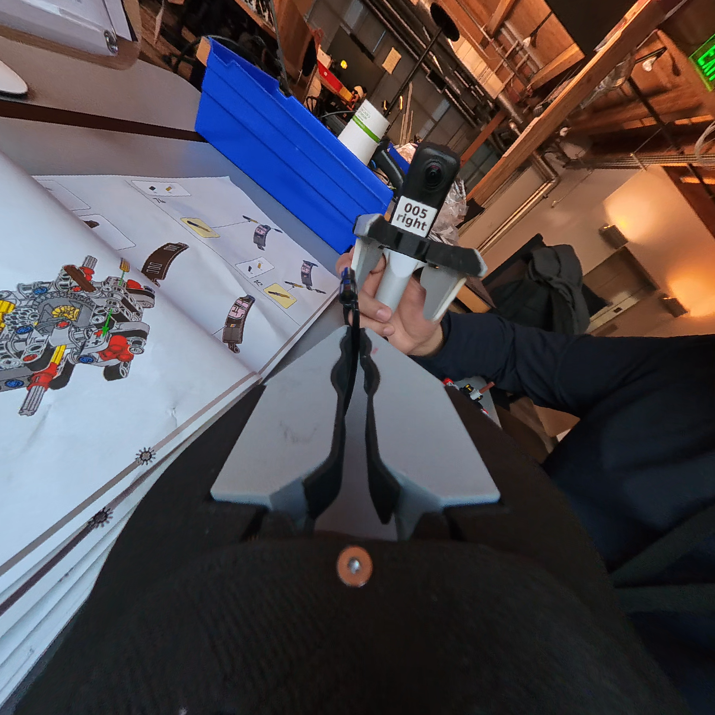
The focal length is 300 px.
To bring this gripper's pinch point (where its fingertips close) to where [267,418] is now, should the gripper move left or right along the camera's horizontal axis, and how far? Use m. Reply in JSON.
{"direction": "left", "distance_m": 0.025}

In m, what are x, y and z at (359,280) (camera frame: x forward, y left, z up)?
(0.231, -0.001, 0.060)

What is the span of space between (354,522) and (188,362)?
0.136 metres

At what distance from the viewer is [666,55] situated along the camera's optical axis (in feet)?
10.450

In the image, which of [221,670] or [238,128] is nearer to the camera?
[221,670]

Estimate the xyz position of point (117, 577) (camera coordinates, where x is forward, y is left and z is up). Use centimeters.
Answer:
(5.2, 4.1, -3.8)

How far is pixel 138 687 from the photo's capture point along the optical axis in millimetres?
38

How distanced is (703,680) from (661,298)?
6.679 metres

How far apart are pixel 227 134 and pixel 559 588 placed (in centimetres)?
54.3

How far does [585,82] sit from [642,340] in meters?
3.934

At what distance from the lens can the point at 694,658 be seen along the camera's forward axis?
0.221m

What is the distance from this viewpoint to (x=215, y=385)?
142mm

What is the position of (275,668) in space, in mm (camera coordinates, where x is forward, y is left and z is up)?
(40, 11, -41)

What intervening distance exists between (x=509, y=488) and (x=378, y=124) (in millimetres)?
724

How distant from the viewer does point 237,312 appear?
232 millimetres

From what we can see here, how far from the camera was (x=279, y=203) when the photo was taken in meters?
0.451

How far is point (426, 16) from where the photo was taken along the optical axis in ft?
15.967

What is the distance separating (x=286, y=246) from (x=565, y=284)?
1237mm

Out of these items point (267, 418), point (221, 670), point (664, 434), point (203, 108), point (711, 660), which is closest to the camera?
point (221, 670)

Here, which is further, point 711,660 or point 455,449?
point 711,660

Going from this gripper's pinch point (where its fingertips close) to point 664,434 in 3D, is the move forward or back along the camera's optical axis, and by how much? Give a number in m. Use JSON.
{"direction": "forward", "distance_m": 0.149}

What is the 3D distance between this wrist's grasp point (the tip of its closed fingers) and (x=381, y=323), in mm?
144

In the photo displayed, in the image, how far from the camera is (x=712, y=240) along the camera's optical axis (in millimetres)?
4197

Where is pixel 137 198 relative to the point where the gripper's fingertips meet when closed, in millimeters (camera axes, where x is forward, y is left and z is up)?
(89, 177, 113)

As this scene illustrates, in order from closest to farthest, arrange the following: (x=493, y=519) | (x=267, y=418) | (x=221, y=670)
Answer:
(x=221, y=670) < (x=493, y=519) < (x=267, y=418)

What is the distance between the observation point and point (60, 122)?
250 mm
